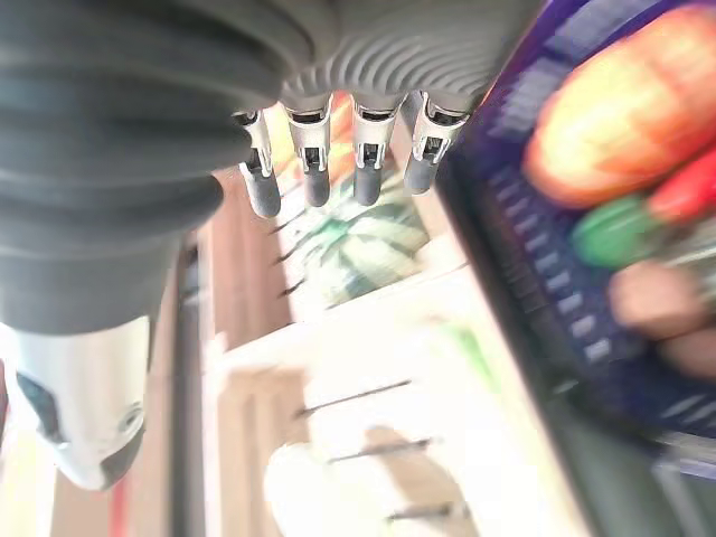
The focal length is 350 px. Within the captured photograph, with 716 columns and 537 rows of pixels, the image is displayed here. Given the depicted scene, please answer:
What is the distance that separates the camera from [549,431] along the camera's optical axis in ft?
1.054

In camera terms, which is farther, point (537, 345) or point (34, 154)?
point (537, 345)

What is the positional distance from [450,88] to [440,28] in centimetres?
2.7

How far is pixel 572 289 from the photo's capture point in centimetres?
41.0

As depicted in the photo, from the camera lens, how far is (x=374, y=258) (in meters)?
0.452

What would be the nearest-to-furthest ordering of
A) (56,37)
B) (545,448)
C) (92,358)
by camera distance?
1. (56,37)
2. (92,358)
3. (545,448)

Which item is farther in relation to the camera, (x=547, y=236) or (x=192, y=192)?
(x=547, y=236)

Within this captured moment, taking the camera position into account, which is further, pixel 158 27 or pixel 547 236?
pixel 547 236

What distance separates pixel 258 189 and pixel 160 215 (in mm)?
105

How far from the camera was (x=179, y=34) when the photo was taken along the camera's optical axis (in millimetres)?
47

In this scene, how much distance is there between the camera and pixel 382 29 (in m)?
0.067

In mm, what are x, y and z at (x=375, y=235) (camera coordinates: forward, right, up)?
(458, 45, 64)

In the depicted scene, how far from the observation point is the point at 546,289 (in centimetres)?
41.5

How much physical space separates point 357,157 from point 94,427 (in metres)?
0.139

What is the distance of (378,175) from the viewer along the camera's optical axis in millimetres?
173

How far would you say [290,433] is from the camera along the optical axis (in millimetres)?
544

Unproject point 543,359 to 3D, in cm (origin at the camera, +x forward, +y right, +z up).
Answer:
(36.4, 20.6, -7.6)

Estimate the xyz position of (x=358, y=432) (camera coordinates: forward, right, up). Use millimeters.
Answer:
(532, 26, -220)

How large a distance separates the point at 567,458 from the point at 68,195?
39.5cm

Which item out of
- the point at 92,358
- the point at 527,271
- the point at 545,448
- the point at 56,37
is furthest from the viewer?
the point at 527,271

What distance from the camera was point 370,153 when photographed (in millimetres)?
158

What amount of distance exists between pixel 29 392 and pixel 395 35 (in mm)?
93
